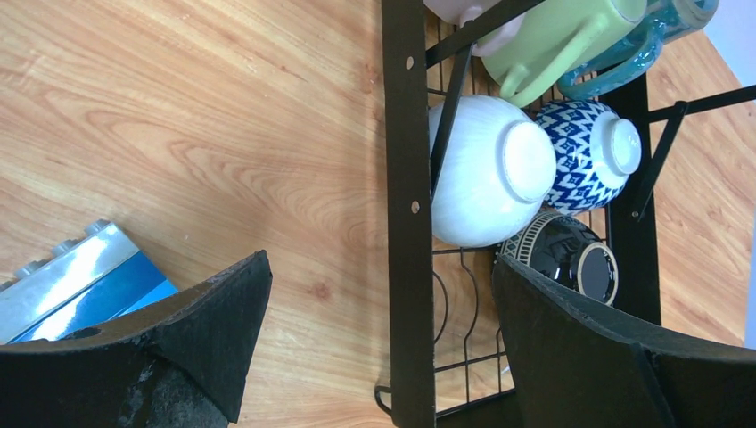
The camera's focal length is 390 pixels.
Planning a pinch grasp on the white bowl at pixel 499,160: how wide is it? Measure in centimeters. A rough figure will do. about 8 centimeters
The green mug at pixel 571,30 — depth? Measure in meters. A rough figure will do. about 0.26 meters
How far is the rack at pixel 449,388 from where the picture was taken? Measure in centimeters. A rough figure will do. about 32 centimeters
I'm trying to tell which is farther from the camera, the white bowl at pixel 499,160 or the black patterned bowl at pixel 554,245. the black patterned bowl
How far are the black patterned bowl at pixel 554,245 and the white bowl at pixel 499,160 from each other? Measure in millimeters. about 97 millimeters
